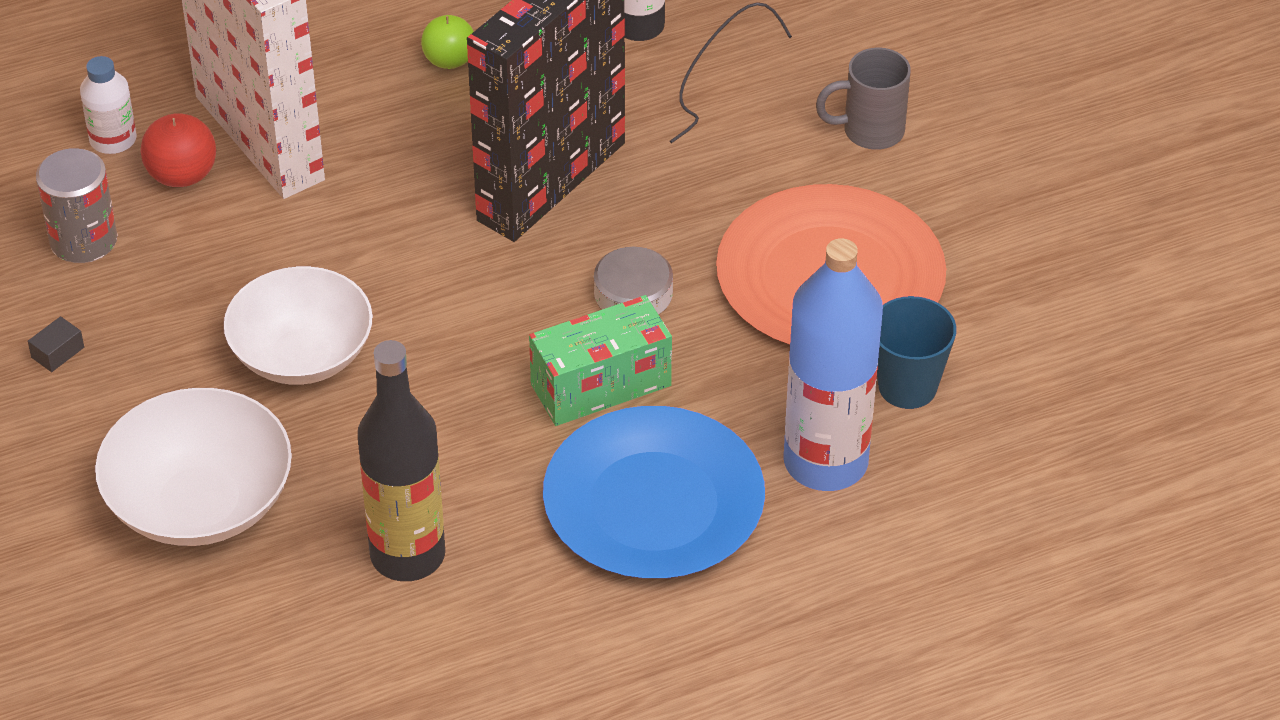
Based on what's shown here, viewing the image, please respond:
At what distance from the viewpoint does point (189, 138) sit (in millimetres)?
3329

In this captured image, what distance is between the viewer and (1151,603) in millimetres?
2999

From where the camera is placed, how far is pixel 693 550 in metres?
3.03

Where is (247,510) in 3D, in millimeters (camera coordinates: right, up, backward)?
(-397, -152, -3065)

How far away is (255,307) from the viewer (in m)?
3.22

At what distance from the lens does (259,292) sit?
3.22 metres

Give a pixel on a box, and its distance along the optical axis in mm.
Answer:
(600,360), 3104 mm

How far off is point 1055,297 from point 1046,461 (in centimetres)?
23.2

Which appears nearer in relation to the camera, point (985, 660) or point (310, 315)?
point (985, 660)

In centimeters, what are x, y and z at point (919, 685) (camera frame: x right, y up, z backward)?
(27.1, -31.5, -293.3)

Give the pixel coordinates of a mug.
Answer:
[872,98]

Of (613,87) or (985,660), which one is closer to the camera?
(985,660)

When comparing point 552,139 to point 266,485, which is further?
point 552,139

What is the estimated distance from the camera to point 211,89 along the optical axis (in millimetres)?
3414

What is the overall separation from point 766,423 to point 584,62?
44.4cm

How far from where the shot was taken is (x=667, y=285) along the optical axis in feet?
10.62

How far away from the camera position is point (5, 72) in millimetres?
3502

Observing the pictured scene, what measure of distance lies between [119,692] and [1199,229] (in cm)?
128.2

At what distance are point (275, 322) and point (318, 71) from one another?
1.317ft
